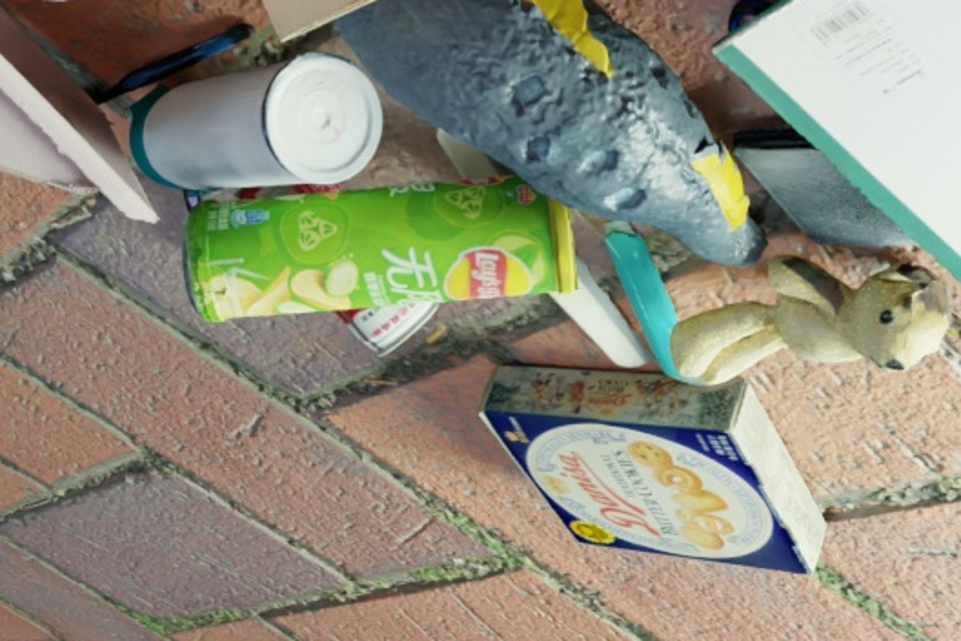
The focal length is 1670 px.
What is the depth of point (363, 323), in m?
0.988
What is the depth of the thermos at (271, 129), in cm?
94.2
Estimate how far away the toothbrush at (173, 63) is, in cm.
102.0
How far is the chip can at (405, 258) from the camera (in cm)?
94.7
